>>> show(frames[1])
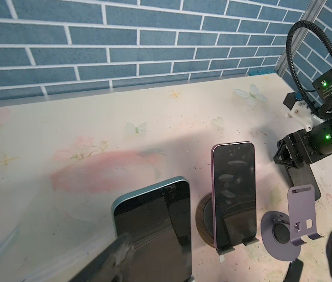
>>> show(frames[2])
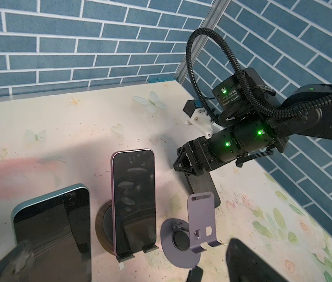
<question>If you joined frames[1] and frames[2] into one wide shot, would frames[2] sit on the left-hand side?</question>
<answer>No.</answer>
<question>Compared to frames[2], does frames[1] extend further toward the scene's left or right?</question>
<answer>Left.</answer>
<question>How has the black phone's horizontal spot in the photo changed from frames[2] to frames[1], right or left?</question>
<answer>Right.</answer>
